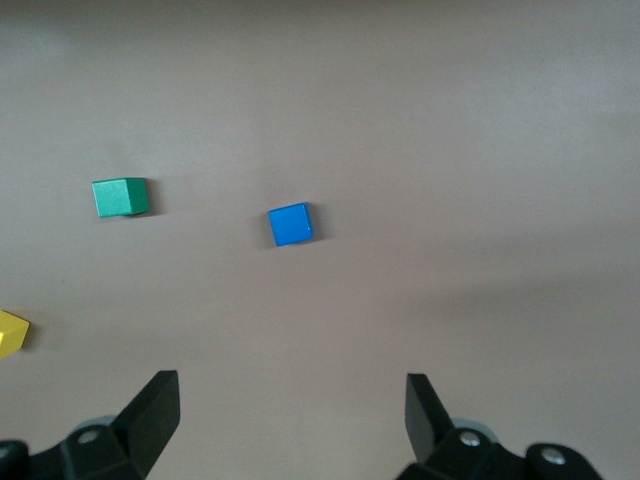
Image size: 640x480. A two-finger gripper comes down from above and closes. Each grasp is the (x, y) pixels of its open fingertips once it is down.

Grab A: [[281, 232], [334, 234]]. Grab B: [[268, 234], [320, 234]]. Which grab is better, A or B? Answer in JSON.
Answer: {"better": "B", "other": "finger_hits_object"}

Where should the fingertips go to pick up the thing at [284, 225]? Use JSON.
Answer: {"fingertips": [[268, 228], [319, 216]]}

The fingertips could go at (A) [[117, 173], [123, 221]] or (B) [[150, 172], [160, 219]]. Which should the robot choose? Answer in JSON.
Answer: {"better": "A", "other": "misses"}

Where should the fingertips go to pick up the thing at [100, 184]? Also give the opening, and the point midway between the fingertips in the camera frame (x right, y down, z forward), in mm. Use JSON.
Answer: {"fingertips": [[115, 222], [139, 173]], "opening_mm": 82, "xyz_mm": [-280, -62, 551]}

